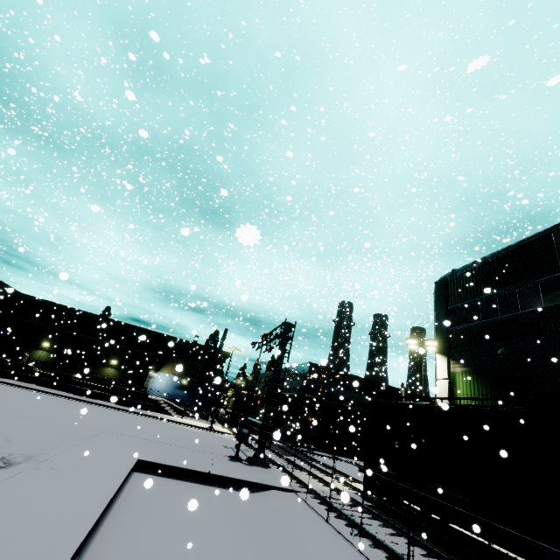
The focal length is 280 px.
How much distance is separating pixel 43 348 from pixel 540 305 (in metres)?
47.6

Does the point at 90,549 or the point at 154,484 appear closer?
the point at 90,549

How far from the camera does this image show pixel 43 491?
6.82 m

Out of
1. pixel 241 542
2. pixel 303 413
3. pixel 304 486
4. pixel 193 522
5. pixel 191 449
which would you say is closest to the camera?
pixel 241 542

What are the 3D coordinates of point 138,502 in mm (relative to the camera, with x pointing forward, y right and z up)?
(8773, -4428, -6978)

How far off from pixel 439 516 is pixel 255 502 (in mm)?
7336

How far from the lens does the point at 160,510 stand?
339 inches

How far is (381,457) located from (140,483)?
11527 millimetres

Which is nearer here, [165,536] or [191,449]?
[165,536]

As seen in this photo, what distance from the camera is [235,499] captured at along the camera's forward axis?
11.4 m

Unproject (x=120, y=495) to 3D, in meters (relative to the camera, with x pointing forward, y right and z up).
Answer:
(8.95, -5.10, -6.89)

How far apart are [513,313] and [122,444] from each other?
21949 mm

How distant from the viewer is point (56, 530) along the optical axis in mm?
5359

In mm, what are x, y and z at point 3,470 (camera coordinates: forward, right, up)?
(7926, -7839, -5387)

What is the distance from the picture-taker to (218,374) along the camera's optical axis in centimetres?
4659

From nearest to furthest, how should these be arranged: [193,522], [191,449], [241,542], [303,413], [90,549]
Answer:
[90,549] → [241,542] → [193,522] → [191,449] → [303,413]

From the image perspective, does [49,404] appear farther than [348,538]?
Yes

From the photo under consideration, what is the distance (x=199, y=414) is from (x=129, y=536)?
1628 inches

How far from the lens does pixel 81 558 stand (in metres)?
5.54

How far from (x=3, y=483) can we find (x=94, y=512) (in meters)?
2.42

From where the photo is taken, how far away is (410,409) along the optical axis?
13.9m

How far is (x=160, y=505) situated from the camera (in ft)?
29.5

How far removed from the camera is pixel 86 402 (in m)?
28.2
